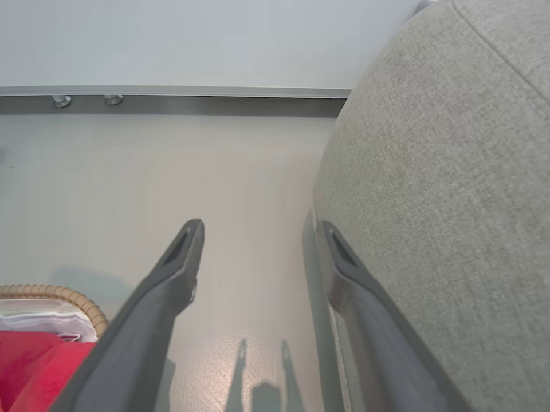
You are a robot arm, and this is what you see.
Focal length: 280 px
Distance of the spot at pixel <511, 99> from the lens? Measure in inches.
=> About 5.0 inches.
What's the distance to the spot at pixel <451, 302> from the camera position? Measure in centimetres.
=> About 12.7 centimetres.
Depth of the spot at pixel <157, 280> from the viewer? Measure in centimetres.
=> The spot at pixel <157, 280> sits about 7.6 centimetres away.
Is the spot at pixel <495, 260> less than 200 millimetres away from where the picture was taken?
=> Yes.
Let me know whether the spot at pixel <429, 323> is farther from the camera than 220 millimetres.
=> No.
